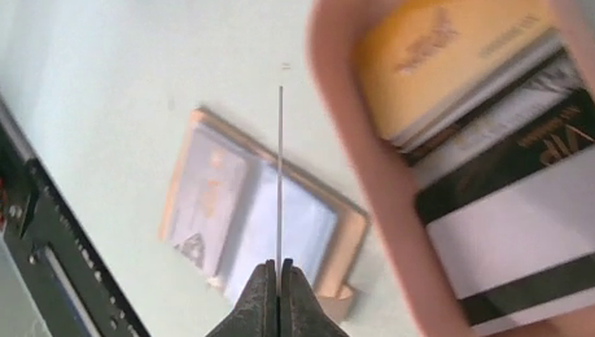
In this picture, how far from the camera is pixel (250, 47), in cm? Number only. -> 35.6
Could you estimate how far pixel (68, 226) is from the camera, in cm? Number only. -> 52.9
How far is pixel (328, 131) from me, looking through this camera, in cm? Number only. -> 31.5
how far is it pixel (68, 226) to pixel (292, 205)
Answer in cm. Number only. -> 30.3
